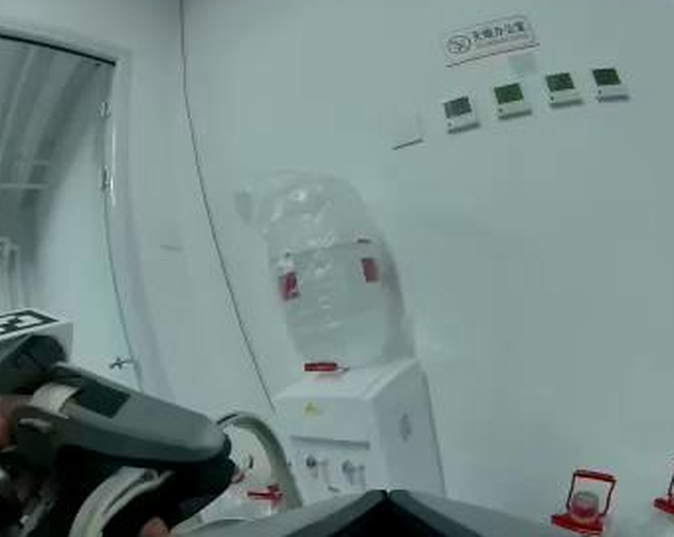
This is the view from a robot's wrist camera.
- Check whether the distance from the camera to the point at (x=289, y=312) is below 170 centimetres. Reply YES or NO.
- YES
- Check whether the distance from the camera to the point at (x=277, y=334) is below 200 centimetres. Reply YES or NO.
- YES
- Check whether the distance from the camera to the point at (x=615, y=370) is below 100 centimetres. Reply YES or NO.
- YES
- Check whether the distance from the camera to the point at (x=427, y=488) is below 100 centimetres. Reply YES or NO.
- YES
